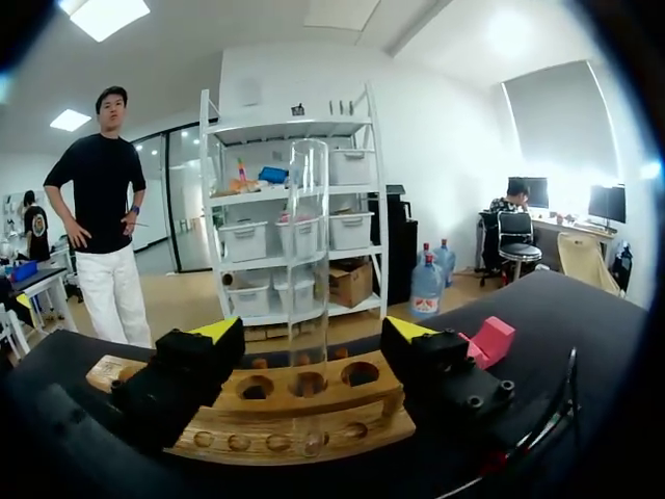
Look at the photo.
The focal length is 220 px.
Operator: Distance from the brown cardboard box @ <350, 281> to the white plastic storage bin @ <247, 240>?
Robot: 70.9 centimeters
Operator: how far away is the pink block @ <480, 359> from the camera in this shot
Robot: 14.7 centimeters
